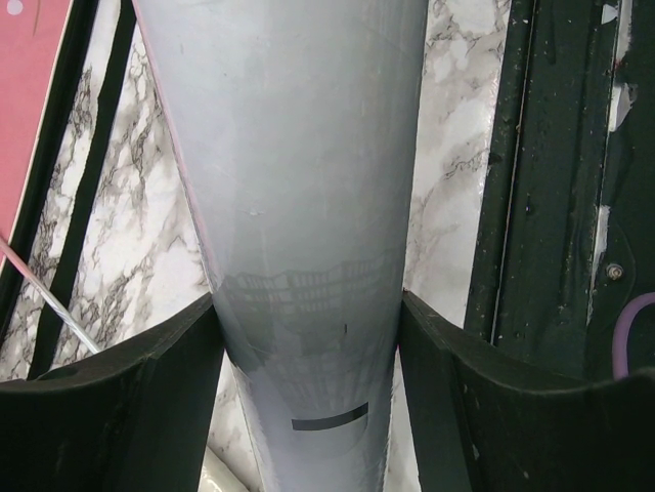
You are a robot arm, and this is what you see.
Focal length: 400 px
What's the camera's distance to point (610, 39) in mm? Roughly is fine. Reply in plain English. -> The camera's distance to point (610, 39) comes out to 314 mm.
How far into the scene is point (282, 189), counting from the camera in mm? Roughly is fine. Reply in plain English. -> From the lens, point (282, 189) is about 88 mm away.
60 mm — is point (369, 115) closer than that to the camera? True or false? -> False.
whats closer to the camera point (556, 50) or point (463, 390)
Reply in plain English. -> For point (556, 50) versus point (463, 390), closer to the camera is point (463, 390).
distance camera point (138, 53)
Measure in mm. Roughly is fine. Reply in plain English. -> Point (138, 53) sits 376 mm from the camera.
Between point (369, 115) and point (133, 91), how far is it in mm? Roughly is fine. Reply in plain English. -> Straight-line distance, point (133, 91) to point (369, 115): 367 mm.
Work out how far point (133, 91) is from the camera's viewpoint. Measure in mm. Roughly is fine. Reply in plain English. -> The camera's distance to point (133, 91) comes out to 373 mm.
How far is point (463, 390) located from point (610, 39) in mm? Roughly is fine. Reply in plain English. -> The distance of point (463, 390) from point (610, 39) is about 365 mm.
